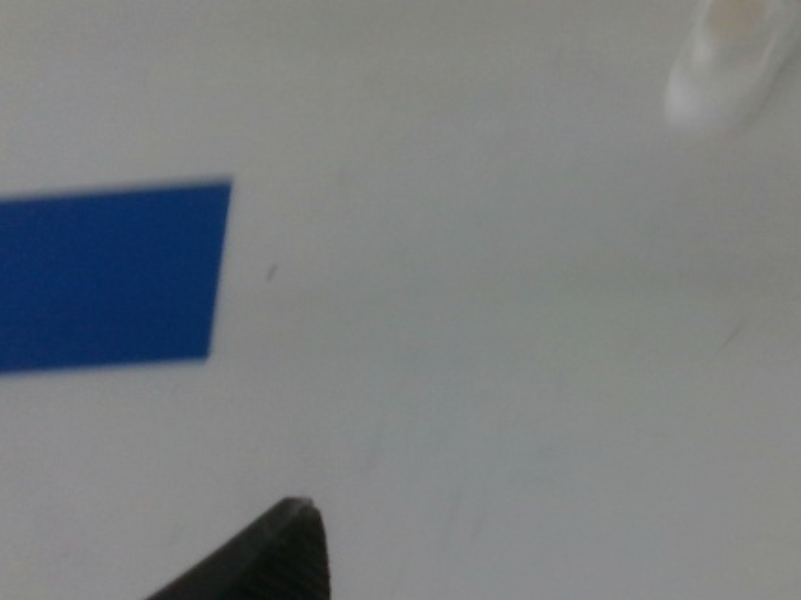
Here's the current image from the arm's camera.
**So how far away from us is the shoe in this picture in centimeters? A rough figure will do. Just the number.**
43

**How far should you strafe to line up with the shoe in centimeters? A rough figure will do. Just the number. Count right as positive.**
10

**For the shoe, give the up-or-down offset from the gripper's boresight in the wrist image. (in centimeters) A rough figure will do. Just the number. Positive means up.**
6

